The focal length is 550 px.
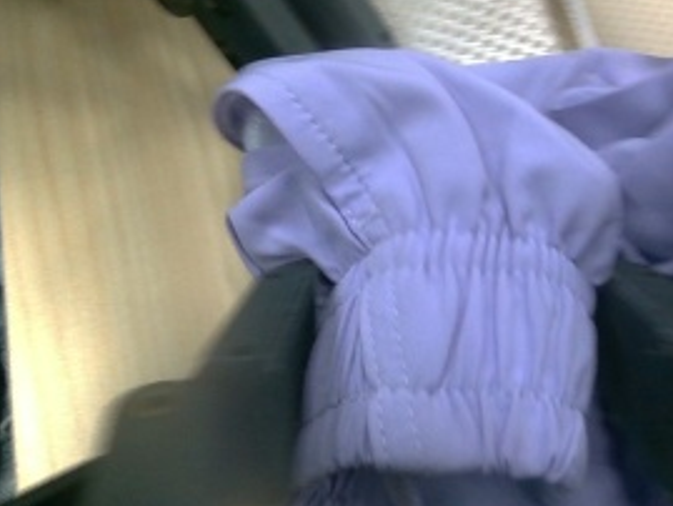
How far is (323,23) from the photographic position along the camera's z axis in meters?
0.12

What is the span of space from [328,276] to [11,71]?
6.49 inches

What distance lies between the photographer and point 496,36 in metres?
0.15

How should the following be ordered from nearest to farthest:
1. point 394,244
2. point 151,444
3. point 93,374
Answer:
point 151,444
point 394,244
point 93,374

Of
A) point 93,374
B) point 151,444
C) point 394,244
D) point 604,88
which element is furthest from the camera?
point 93,374

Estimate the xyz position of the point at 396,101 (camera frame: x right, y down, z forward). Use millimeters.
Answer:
(10, -24, 88)

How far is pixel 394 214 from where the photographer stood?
0.276 feet

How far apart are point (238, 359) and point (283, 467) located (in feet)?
0.05

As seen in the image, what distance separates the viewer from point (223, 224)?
0.15 meters

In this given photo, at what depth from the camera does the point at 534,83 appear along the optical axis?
0.378 feet

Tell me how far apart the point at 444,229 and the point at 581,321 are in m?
0.03

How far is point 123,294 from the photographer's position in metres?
0.14

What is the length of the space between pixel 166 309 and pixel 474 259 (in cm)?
8.4

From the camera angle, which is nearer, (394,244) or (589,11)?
(394,244)

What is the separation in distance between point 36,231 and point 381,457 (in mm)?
127

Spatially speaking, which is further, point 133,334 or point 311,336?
point 133,334

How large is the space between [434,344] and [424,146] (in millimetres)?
32

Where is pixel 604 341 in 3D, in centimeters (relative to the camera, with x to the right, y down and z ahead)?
(4.3, 1.4, 8.3)

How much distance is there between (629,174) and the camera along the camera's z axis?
0.300 feet

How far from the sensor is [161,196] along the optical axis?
0.15 m

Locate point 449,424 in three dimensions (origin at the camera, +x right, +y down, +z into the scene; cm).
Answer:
(1.5, 2.3, 7.0)

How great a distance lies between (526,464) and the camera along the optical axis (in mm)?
69

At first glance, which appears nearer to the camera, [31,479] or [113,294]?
[31,479]
